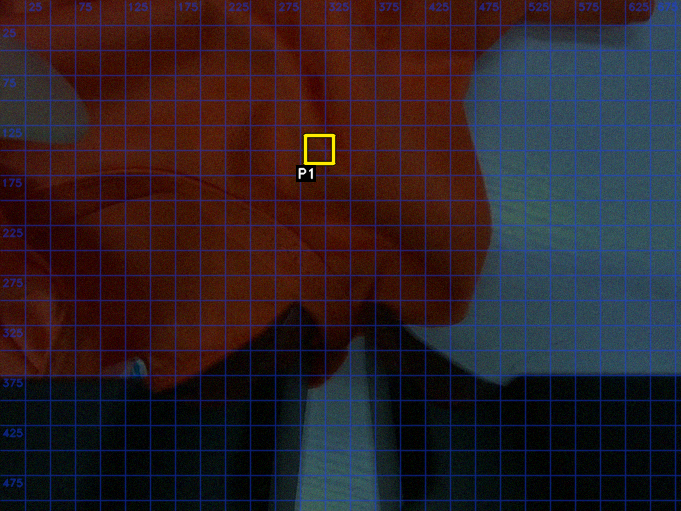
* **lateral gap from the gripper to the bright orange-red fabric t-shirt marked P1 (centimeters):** 0.5 left
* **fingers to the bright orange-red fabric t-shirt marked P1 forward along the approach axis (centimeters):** 1.9
